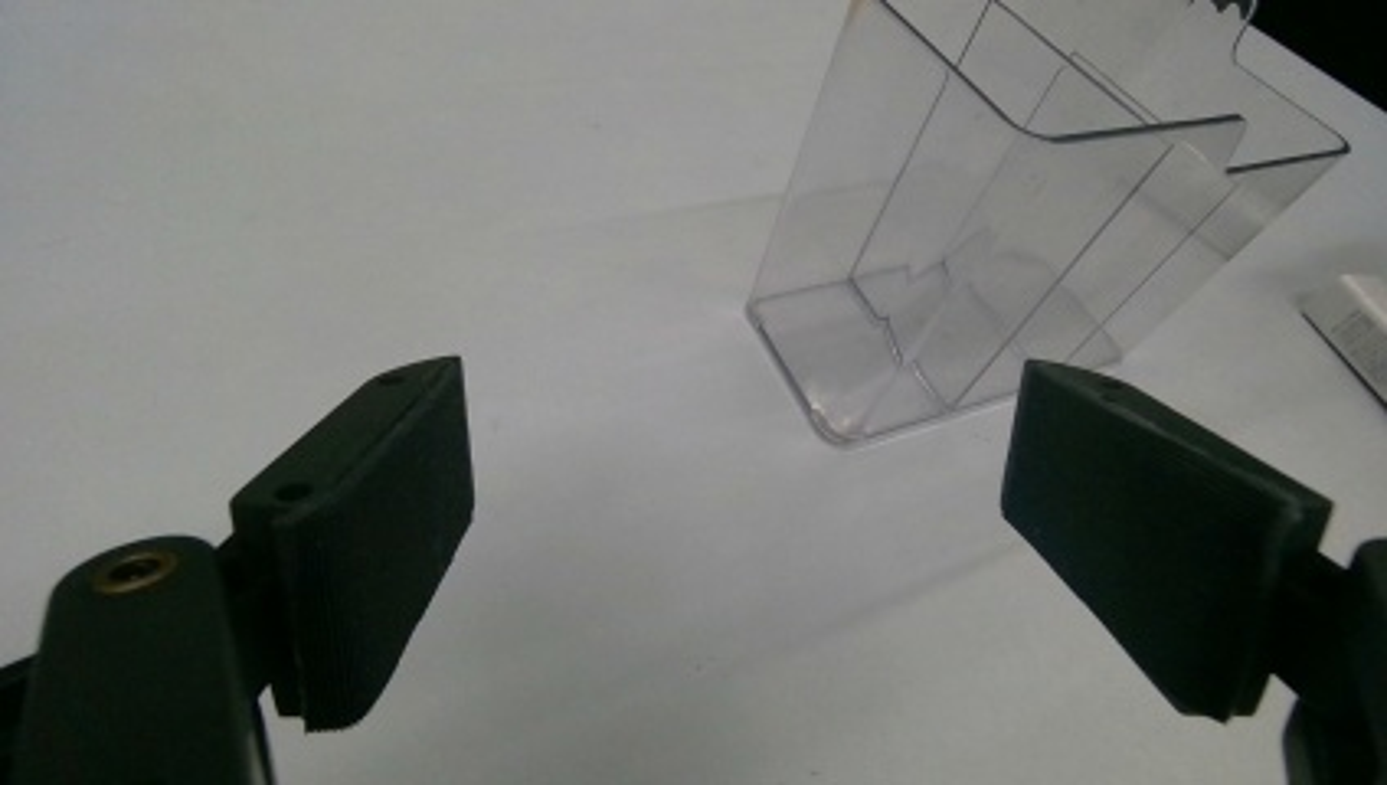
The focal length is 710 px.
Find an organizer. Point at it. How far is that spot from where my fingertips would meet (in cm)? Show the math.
Where the fingertips would meet: pixel (757, 405), depth ≈ 11.2 cm
Organizer: pixel (1041, 171), depth ≈ 12.8 cm
Forward = object depth - fingertip depth = 12.8 - 11.2 = 1.6 cm
Right of the fingertips ≈ 5.3 cm
Down from the fingertips ≈ -4.2 cm
Total distance = √(forward² + right² + down²) = √(1.6² + 5.3² + (-4.2)²) = 6.9 cm
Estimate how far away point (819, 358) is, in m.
0.20
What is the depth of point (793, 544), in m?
0.18
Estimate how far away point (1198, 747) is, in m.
0.17
